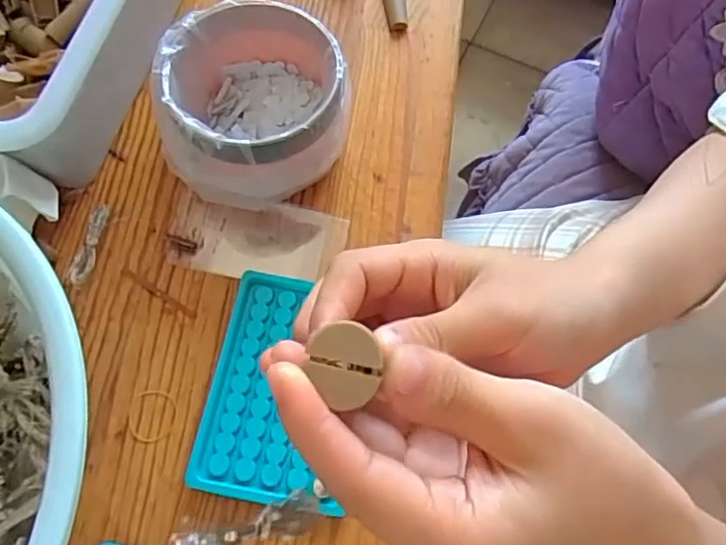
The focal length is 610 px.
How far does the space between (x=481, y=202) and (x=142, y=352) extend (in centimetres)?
40.5

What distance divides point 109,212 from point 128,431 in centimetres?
14.9

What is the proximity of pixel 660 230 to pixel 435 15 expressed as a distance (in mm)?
310

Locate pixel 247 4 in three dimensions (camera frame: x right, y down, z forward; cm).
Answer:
(-7.9, -18.3, 39.5)

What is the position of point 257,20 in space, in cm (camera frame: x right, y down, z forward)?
(-7.4, -17.9, 41.0)

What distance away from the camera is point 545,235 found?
0.486 m

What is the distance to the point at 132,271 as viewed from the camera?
42.3 cm

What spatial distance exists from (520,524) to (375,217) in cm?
29.0

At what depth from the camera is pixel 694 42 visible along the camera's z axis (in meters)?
0.398

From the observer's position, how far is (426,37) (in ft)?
1.601

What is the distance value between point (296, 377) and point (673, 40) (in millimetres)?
388

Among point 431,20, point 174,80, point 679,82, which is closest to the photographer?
point 174,80

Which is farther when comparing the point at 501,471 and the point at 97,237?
the point at 97,237

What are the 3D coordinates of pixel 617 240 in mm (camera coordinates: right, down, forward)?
(111, -15, 263)

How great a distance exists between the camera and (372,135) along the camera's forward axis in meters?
0.465

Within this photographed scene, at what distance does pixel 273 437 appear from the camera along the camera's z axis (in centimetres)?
38.3

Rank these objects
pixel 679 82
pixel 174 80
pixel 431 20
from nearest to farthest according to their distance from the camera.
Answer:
pixel 174 80 < pixel 679 82 < pixel 431 20

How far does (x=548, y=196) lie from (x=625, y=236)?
1.074ft

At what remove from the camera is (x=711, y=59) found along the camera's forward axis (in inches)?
15.73

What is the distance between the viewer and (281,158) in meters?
0.385

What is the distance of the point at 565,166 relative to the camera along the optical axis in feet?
1.911

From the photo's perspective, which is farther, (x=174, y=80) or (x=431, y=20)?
(x=431, y=20)

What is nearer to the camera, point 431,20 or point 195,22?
point 195,22
